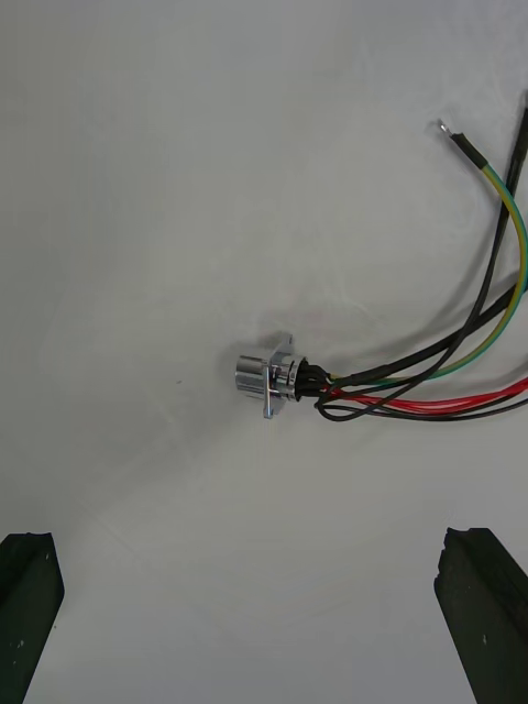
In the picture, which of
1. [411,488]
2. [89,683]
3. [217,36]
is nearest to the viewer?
[217,36]

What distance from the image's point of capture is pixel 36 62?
0.193 metres

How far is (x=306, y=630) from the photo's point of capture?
0.276 meters

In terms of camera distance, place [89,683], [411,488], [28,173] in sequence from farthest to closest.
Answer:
[89,683], [411,488], [28,173]

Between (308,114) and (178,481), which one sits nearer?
(308,114)

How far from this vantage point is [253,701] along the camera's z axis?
0.299 meters

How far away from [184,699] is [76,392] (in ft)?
0.792

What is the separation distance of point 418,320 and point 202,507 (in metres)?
0.162

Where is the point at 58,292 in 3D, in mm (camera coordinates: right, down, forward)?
(-106, -31, 225)

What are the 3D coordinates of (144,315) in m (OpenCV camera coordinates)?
(-0.060, -0.018, 0.224)

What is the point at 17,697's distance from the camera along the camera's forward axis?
82 millimetres

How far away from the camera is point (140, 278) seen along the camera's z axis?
0.717 ft

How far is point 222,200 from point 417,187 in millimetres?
89

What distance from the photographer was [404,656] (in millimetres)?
273

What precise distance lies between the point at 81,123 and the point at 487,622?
0.769ft

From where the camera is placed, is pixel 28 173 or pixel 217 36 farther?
pixel 28 173

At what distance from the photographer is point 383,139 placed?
0.187m

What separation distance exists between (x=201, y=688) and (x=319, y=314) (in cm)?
28.0

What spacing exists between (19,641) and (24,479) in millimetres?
208

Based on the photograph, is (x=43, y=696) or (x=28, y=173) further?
(x=43, y=696)

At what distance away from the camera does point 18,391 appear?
24.6cm

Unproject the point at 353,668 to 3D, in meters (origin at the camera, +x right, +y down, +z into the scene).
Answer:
(0.061, 0.210, 0.281)

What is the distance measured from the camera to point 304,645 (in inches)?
11.00
